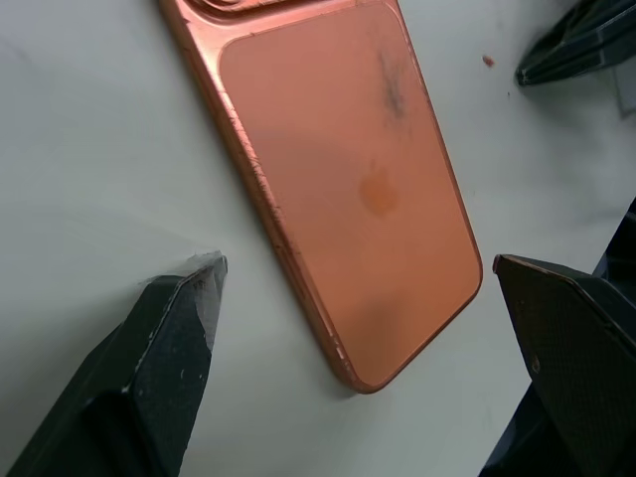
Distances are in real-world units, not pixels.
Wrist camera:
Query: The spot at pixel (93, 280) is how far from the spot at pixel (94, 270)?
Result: Approx. 0.2 centimetres
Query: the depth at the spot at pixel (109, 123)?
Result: Approx. 8.6 centimetres
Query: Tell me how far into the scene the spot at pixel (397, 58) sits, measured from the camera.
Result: Approx. 12.2 centimetres
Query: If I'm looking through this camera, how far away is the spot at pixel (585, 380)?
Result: Approx. 6.7 centimetres
